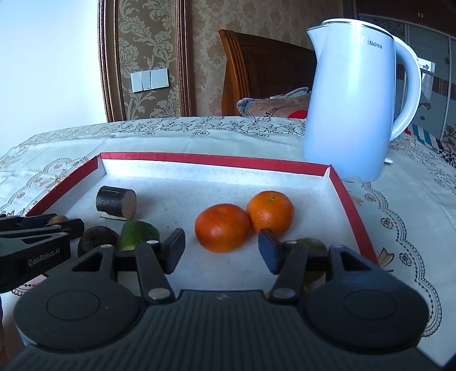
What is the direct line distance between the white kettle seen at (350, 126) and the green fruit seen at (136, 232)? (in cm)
Close to 28.3cm.

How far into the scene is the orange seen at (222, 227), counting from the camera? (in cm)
Approximately 15.6cm.

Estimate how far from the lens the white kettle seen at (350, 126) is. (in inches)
That's 9.7in.

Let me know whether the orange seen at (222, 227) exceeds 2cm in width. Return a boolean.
True

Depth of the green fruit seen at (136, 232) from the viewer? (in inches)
Its depth is about 5.9in.

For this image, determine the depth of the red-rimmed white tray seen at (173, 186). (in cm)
Maybe 25.5cm.

